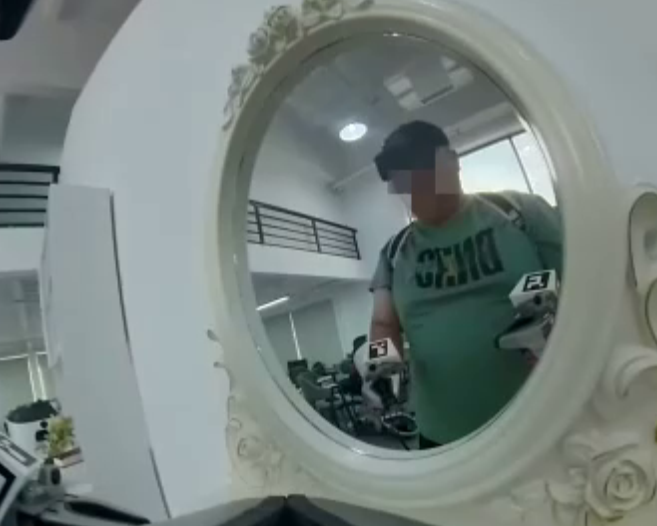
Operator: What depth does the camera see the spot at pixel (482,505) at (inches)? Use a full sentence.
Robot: Along the camera's viewing axis, the spot at pixel (482,505) is 9.0 inches out.
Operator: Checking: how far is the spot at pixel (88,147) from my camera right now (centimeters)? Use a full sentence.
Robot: The range from the camera to the spot at pixel (88,147) is 153.8 centimeters.
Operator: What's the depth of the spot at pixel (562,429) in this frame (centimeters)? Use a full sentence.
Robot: Seen from the camera, the spot at pixel (562,429) lies at a depth of 20.0 centimeters.
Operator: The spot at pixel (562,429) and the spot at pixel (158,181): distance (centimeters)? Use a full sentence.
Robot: Taking depth into account, the spot at pixel (562,429) and the spot at pixel (158,181) are 92.7 centimeters apart.
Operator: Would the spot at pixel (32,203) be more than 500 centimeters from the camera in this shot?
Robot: no
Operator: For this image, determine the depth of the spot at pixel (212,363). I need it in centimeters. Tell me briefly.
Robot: The spot at pixel (212,363) sits 54.1 centimeters from the camera.
